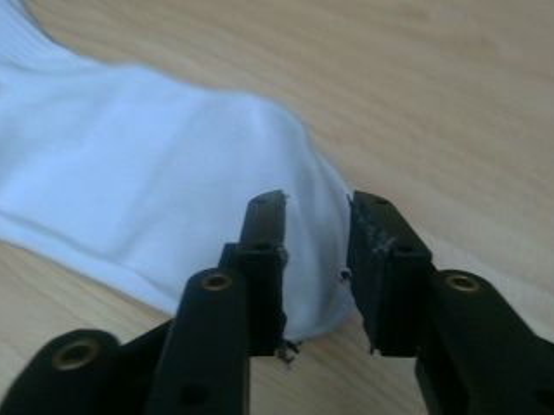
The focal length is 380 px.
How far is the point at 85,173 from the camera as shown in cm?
15.9

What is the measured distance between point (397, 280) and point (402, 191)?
0.311ft

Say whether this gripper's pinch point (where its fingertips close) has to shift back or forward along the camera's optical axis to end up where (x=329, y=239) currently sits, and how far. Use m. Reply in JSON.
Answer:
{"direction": "forward", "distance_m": 0.030}

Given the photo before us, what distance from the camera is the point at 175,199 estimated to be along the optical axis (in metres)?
0.15

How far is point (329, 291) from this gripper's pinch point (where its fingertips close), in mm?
31

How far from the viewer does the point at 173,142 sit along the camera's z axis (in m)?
0.17

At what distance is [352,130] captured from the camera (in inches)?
6.84

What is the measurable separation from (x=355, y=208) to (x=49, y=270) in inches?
4.76

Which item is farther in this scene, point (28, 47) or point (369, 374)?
point (28, 47)

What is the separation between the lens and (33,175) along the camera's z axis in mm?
158

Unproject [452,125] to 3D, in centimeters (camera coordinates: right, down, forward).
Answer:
(8.2, -3.9, 17.5)

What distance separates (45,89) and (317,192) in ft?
0.45

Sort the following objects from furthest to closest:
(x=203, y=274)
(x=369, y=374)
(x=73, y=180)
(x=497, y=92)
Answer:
(x=497, y=92) → (x=73, y=180) → (x=369, y=374) → (x=203, y=274)

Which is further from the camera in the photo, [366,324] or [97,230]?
[97,230]

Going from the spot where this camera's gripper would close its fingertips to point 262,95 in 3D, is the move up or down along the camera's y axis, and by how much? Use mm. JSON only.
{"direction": "up", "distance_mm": 60}

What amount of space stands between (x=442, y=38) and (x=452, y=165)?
0.08 metres

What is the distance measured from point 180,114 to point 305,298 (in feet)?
0.33

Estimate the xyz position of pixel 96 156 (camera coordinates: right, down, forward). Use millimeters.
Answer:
(-78, -22, 163)

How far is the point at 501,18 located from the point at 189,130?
0.18 meters

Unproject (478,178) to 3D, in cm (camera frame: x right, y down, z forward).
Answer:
(8.9, -1.3, 16.5)

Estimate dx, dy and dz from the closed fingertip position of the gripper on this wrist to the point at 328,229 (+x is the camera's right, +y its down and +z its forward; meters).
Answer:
(0.010, 0.002, 0.032)

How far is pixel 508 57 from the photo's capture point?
19.2 centimetres

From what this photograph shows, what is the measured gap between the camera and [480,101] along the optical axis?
0.594 feet

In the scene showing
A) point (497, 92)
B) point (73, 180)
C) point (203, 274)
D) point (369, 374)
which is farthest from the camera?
point (497, 92)

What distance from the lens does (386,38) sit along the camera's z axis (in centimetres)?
19.6

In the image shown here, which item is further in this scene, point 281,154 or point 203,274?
point 281,154

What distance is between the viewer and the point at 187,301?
66 mm
